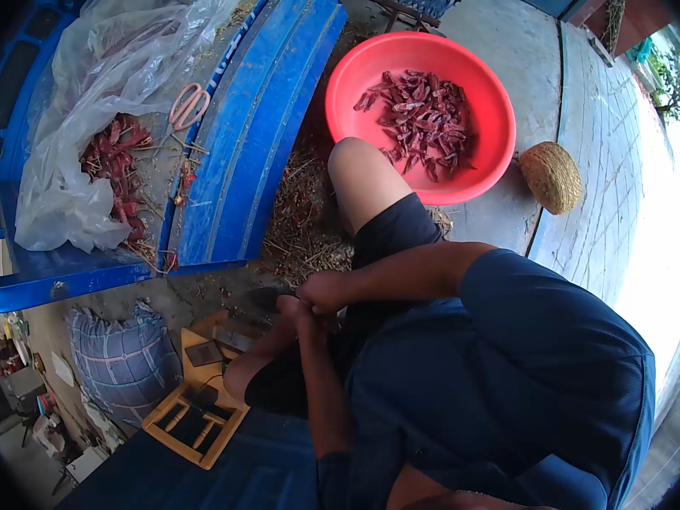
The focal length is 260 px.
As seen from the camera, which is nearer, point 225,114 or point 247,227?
point 225,114

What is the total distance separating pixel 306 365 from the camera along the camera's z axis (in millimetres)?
491

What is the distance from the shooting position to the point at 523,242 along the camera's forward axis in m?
0.91

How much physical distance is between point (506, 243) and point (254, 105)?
1.01 m

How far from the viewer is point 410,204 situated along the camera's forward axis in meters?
0.45

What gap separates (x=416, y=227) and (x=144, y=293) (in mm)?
1408

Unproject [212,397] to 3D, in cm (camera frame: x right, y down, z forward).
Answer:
(-46.8, 51.9, 76.6)

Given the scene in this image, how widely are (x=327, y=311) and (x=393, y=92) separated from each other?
33.19 inches

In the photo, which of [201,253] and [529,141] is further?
[529,141]

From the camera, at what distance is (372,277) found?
434mm

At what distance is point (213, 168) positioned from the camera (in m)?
0.45

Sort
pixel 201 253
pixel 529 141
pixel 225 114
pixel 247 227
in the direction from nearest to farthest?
pixel 225 114 → pixel 201 253 → pixel 247 227 → pixel 529 141

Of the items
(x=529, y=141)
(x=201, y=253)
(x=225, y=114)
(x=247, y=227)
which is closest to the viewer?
(x=225, y=114)

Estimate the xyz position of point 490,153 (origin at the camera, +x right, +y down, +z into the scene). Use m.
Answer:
(0.521, -0.350, 0.745)

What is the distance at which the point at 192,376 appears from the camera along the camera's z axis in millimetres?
768

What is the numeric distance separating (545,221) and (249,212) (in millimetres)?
1166

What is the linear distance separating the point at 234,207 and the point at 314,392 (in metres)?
0.43

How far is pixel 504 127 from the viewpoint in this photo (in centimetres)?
68.4

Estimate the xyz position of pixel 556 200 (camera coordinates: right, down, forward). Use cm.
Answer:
(77.5, -19.4, 68.3)

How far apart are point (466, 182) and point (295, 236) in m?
0.65

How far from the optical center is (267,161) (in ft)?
2.02

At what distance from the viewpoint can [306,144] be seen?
2.997 feet
